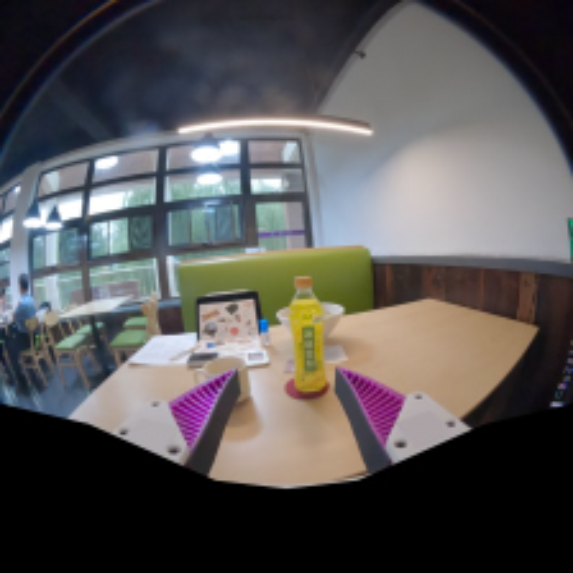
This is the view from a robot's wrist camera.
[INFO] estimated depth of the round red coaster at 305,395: 41.2 centimeters
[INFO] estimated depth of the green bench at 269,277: 139.7 centimeters
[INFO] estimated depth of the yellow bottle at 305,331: 40.1 centimeters
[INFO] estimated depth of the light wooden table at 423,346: 53.0 centimeters
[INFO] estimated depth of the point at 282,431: 31.5 centimeters
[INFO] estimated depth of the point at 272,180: 302.4 centimeters
